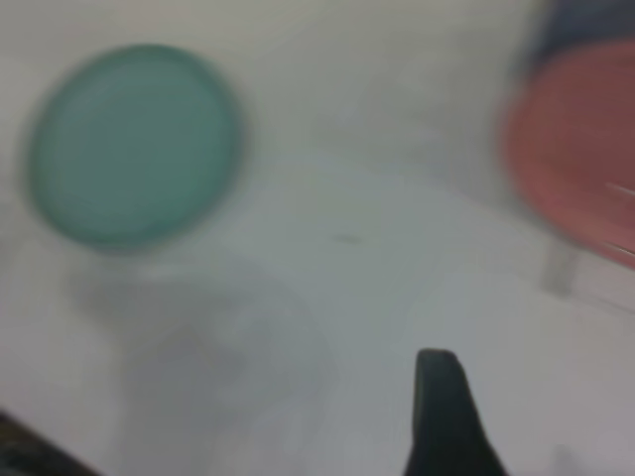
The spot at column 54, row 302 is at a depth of 52.1cm.
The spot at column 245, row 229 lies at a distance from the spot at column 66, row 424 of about 20.7cm.
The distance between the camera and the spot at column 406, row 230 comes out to 47.6cm.
